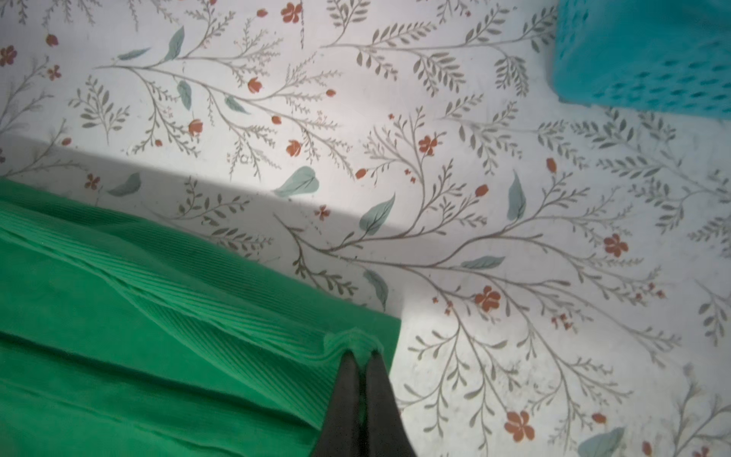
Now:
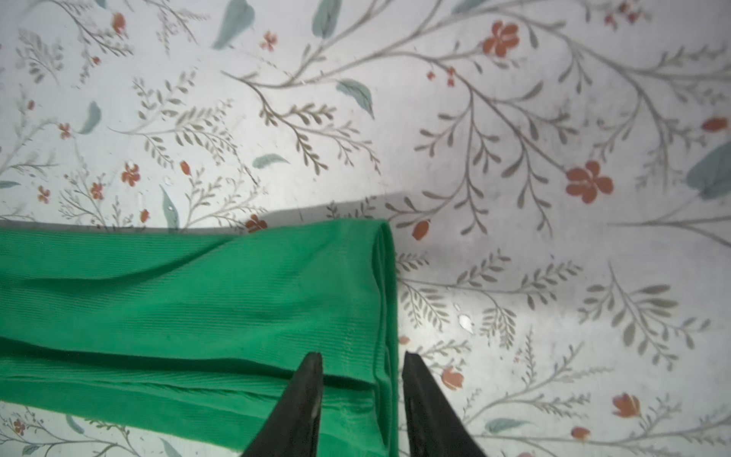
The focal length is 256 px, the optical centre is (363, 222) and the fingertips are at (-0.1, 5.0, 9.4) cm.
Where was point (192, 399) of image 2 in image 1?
out of view
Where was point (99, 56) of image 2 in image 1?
[162, 141]
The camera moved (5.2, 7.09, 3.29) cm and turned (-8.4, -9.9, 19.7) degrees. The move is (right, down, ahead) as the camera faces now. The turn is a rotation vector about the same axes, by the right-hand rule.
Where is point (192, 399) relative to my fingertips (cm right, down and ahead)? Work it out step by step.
Same point in image 1: out of view, so can't triangulate
Depth ≈ 16.6 cm
Right of the camera ≈ -11.1 cm
Down from the camera ≈ 10.8 cm
From the fingertips = (right, down, depth) - fingertips = (-11.1, 10.8, 16.6) - (-0.1, 5.0, 9.4) = (-11.0, 5.8, 7.2) cm
If I closed now, would that point be between the fingertips? no
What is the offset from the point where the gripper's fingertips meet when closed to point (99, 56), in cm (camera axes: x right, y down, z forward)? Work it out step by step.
Same point in image 1: (162, 141)
Lens distortion: small
Without the rotation = (162, 141) rotated by (8.4, 9.9, -19.7) degrees = (200, 172)
Disparity in y = 172 - 56 = 116 px
Pixels from centre = 172 - 222 = -50 px
Depth = (focal length × move down - pixels from centre × move ahead) / disparity = (256 × 7.09 - (-50) × 3.29) / 116 = (1815.04 - (-164.5)) / 116 = 1979.54 / 116 = 17.1 cm
Right of the camera ≈ -17.8 cm
Down from the camera ≈ -10.4 cm
From the fingertips = (right, down, depth) - fingertips = (-17.8, -10.4, 17.1) - (-0.1, 5.0, 9.4) = (-17.7, -15.4, 7.7) cm
If I closed now, would that point be between the fingertips? no
